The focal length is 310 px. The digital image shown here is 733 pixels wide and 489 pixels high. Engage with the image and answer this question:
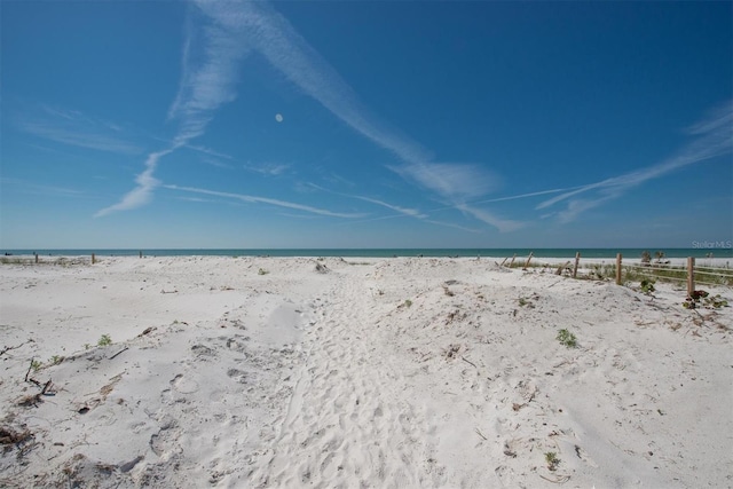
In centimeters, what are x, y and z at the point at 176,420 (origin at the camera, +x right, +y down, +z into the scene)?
(-271, 252, 439)

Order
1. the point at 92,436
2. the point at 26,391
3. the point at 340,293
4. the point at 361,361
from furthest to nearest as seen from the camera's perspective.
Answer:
the point at 340,293
the point at 361,361
the point at 26,391
the point at 92,436

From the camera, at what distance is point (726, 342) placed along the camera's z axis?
6.47m

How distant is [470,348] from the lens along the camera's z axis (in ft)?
23.6

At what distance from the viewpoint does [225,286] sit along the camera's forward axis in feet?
49.6

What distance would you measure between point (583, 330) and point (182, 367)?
29.7 ft

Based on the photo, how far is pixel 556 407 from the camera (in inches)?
198

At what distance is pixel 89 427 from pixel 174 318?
6.45 meters

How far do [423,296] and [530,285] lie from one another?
6144mm

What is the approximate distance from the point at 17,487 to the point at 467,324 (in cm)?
807

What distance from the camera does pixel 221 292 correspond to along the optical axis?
1317 cm

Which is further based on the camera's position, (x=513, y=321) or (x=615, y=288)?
(x=615, y=288)

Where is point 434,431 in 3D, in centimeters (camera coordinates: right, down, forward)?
(107, 292, 480)

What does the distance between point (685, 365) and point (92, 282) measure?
790 inches

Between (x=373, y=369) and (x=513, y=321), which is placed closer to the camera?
(x=373, y=369)

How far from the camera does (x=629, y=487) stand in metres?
3.51

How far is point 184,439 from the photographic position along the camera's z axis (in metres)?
4.12

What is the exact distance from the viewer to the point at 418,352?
7695 millimetres

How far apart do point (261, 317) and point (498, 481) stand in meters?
7.80

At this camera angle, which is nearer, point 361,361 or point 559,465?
point 559,465

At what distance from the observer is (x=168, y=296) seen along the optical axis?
40.1 feet

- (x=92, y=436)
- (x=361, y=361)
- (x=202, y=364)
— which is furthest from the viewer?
(x=361, y=361)

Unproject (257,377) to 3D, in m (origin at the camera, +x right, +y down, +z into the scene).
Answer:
(-2.22, 2.70, 6.23)
